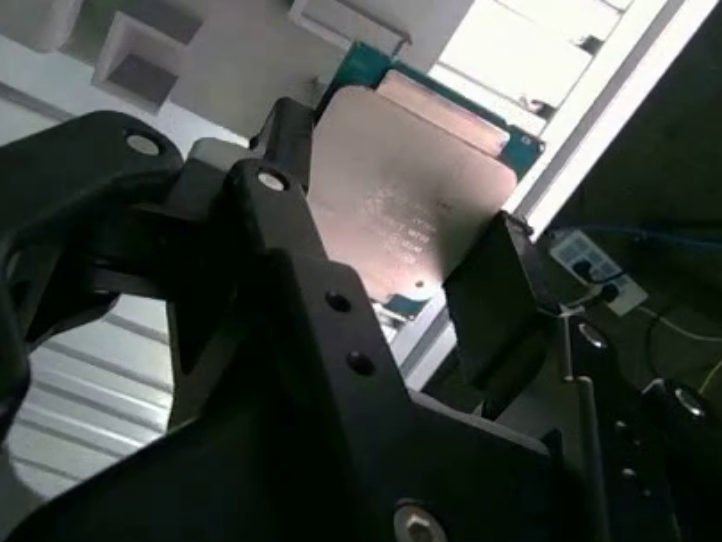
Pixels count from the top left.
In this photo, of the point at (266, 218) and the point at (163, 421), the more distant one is the point at (163, 421).
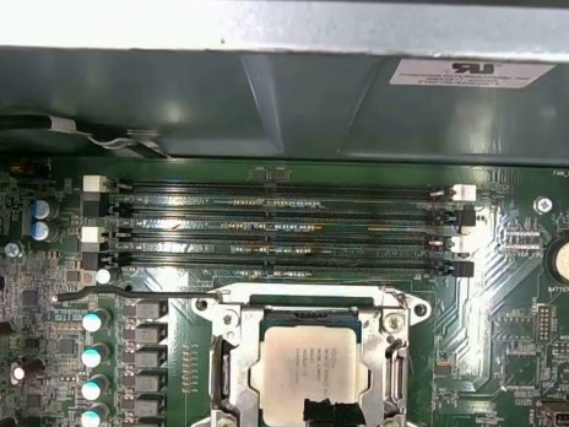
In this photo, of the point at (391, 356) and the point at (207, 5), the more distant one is the point at (391, 356).
